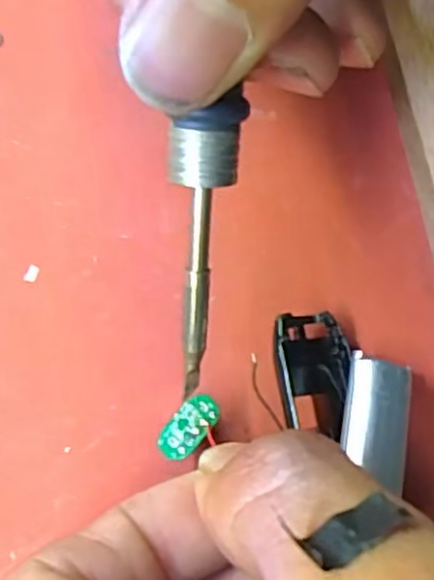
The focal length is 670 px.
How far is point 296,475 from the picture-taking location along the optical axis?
0.279ft

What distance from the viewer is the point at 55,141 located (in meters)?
0.15

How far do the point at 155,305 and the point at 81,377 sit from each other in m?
0.02

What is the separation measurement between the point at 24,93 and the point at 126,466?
0.09 metres

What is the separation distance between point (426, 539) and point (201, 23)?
0.07 metres

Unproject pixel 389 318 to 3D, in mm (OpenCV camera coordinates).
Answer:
(36, 6, 140)

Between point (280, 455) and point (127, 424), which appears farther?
point (127, 424)

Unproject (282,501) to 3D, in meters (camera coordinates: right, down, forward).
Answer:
(0.008, 0.026, 0.083)

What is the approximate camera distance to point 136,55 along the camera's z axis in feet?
0.29

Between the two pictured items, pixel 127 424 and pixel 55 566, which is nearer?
pixel 55 566

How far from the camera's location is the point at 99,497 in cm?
13.4

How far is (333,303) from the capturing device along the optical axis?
142mm

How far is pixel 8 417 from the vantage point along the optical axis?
13.8 centimetres

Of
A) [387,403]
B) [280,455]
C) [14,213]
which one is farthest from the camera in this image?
[14,213]

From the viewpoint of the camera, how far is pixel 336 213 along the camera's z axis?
14.5cm

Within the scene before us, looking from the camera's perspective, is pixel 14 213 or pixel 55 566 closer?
pixel 55 566

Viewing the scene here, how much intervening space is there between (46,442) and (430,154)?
10.6 cm

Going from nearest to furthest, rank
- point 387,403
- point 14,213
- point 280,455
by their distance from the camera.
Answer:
point 280,455
point 387,403
point 14,213

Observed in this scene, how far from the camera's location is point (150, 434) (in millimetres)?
137

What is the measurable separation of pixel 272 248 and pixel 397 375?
37mm

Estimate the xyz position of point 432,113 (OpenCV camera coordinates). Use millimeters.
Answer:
(51, -42, 158)

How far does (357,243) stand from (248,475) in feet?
0.23

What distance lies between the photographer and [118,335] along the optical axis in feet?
0.46
